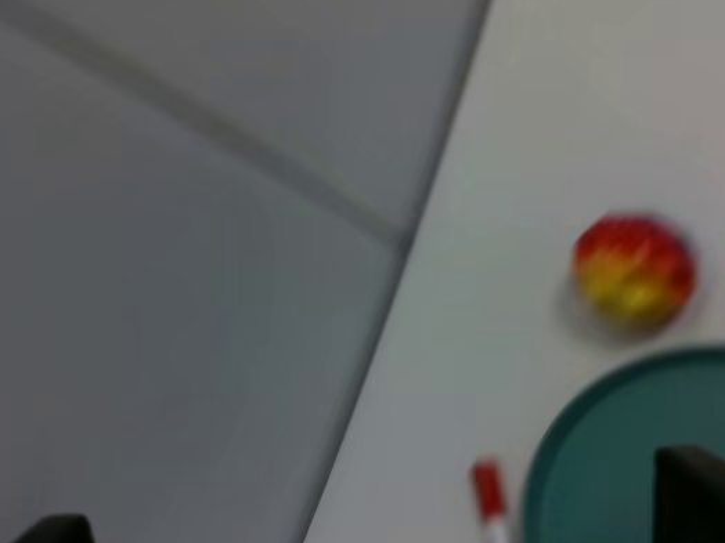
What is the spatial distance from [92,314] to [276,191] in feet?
0.449

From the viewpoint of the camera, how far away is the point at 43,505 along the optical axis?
17.00 inches

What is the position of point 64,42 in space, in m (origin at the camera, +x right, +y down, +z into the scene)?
(-0.141, -0.109, 0.409)

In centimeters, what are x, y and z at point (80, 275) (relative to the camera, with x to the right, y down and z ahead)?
(-14.1, 0.2, 43.0)

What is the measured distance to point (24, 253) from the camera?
0.407 metres

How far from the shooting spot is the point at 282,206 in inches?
20.57

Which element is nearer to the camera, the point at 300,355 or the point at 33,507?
the point at 33,507

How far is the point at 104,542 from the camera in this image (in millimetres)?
460

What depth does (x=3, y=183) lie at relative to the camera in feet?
1.301

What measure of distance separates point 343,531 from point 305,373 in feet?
0.342

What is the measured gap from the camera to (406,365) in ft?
1.844

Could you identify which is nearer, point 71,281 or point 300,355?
point 71,281

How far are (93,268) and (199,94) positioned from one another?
0.366 feet

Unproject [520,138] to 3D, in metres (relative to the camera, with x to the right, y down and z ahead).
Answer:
(0.109, -0.091, 0.575)

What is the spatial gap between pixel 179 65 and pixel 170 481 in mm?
233

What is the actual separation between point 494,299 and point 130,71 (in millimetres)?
255

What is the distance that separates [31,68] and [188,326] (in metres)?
0.160

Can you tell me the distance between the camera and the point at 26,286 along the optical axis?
41.1cm

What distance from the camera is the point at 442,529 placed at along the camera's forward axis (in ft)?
1.616

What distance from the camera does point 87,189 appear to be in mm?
427
